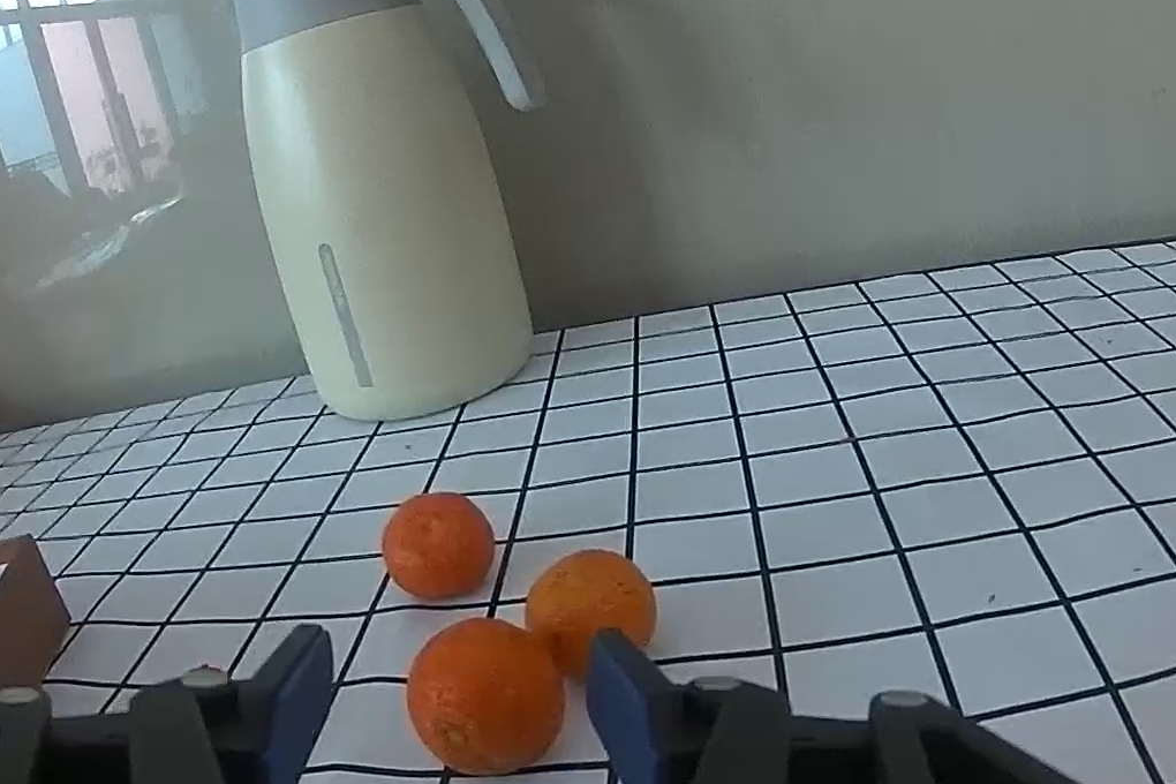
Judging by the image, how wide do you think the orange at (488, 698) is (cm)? From the image, the width of the orange at (488, 698) is estimated at 3.9 cm.
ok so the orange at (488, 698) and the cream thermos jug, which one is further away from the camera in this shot Between the orange at (488, 698) and the cream thermos jug, the one lying at greater depth is the cream thermos jug.
